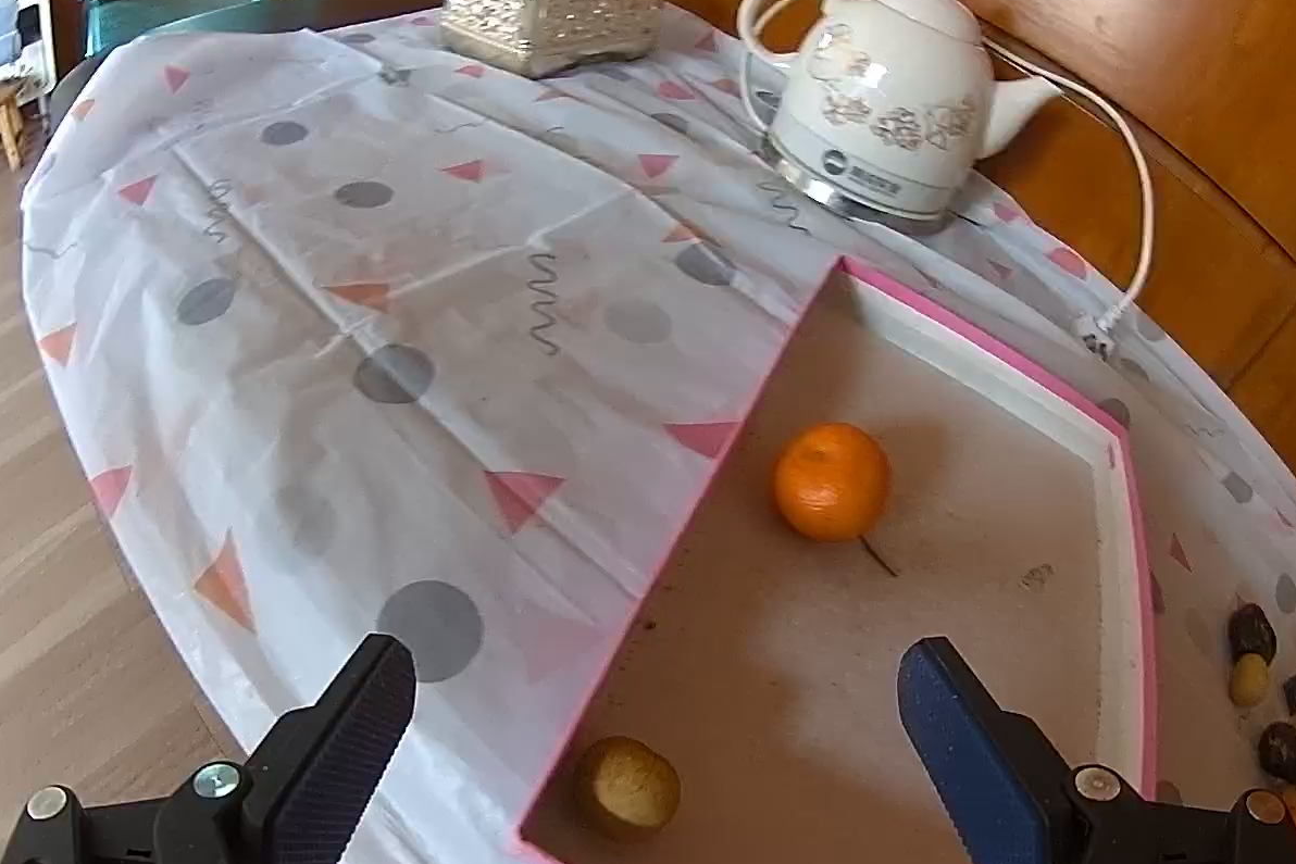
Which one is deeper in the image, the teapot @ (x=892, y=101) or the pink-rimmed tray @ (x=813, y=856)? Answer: The teapot
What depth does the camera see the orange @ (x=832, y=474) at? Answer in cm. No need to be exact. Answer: 21 cm
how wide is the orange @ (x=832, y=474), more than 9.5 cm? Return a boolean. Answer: False
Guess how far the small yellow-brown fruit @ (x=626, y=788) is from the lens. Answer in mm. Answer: 139 mm
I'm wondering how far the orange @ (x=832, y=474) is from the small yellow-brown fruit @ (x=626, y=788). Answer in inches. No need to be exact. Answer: 5 in
